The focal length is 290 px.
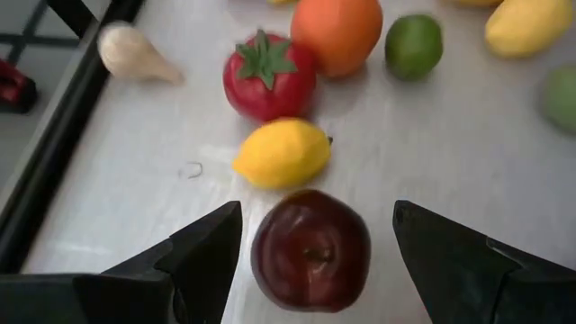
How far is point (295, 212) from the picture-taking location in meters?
0.150

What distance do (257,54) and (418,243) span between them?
16.5 cm

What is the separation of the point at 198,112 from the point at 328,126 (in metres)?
0.117

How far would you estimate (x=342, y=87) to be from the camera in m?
0.263

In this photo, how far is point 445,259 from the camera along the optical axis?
0.076m

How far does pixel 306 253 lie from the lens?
142 millimetres

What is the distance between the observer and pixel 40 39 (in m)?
1.496

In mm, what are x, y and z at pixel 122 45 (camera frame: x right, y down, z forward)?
(-142, -101, 244)

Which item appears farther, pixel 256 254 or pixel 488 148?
pixel 488 148

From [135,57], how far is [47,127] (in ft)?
0.319

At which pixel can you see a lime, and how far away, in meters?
(413, 44), 0.233 meters

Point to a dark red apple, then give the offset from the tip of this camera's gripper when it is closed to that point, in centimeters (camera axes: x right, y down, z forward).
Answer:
(310, 249), offset (-0.1, 2.2, 3.2)

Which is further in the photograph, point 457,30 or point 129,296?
point 457,30

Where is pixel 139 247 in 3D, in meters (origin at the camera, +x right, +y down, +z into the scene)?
(-0.117, 0.063, 0.223)

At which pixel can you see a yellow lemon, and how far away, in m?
[281, 154], 0.196 m

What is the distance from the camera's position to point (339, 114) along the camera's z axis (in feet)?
0.833

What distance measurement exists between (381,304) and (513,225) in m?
0.115

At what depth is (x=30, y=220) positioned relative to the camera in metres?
0.227

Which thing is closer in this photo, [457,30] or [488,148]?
[488,148]

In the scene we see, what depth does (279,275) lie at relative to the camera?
0.141m

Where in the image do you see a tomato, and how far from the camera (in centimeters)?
[269,76], 20.0 centimeters
